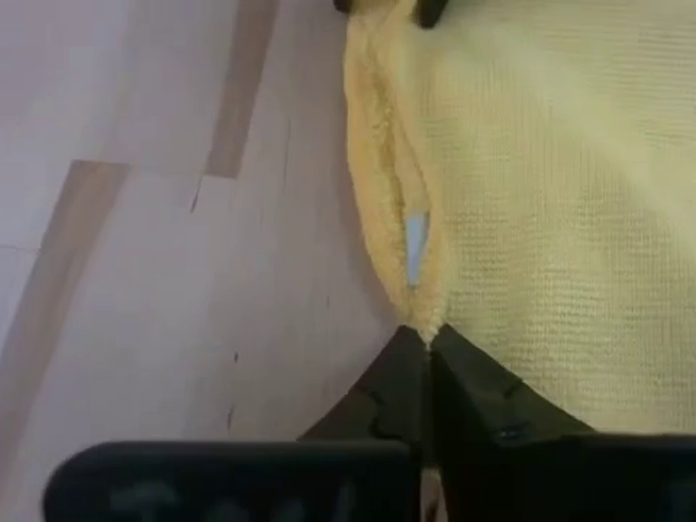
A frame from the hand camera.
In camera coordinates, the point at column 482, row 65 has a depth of 11.7 cm.
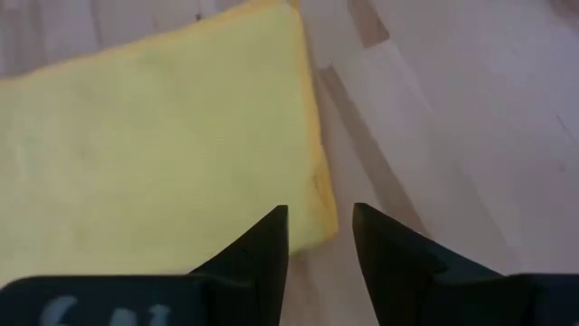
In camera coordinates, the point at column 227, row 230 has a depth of 15.2 cm.
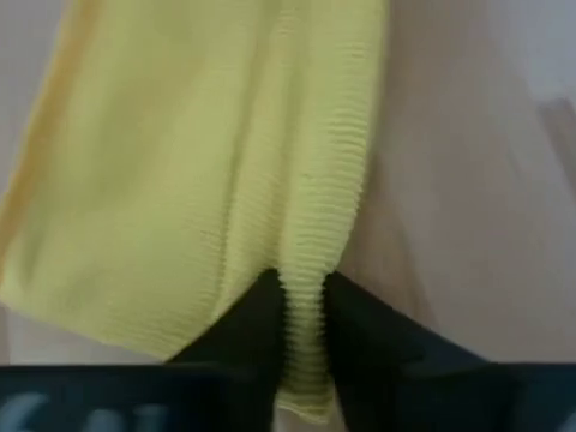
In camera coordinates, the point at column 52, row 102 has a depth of 12.8 cm.
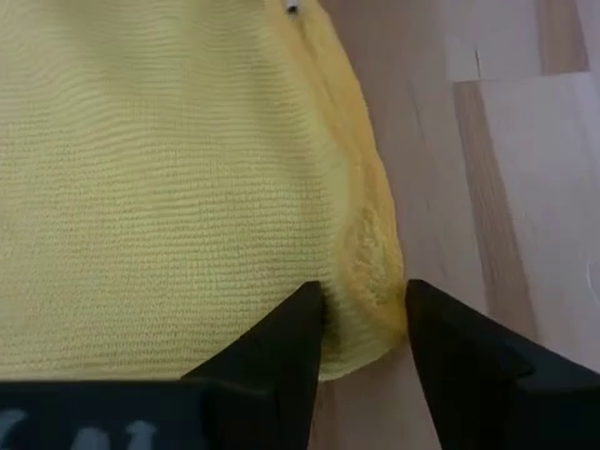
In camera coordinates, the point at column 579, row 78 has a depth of 11.7 cm.
